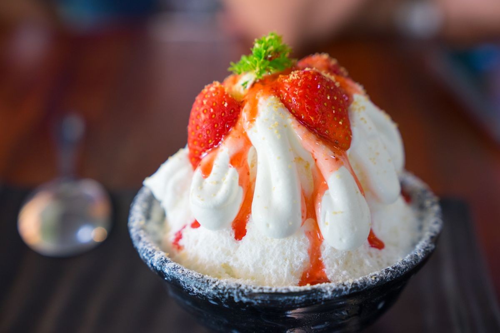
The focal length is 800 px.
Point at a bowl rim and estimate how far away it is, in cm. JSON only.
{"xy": [260, 293], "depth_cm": 30.3}
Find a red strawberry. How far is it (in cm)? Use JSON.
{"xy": [210, 120], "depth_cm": 33.1}
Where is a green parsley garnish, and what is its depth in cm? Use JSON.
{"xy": [264, 57], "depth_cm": 34.3}
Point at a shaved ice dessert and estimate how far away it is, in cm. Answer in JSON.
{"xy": [286, 177], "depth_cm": 31.8}
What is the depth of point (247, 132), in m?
0.33
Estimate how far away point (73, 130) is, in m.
0.58
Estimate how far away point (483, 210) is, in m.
0.48
